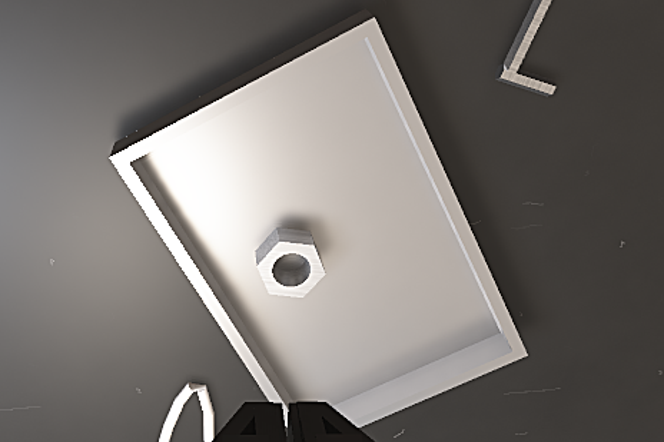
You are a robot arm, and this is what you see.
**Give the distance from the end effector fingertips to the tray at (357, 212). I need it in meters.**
0.300 meters

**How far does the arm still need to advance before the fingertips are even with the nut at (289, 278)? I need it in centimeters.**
26.9 centimeters

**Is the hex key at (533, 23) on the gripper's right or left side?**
Right

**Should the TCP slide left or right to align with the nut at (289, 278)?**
Right

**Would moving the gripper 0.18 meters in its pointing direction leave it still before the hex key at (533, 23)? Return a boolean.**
True

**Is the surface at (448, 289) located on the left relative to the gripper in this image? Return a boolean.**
False

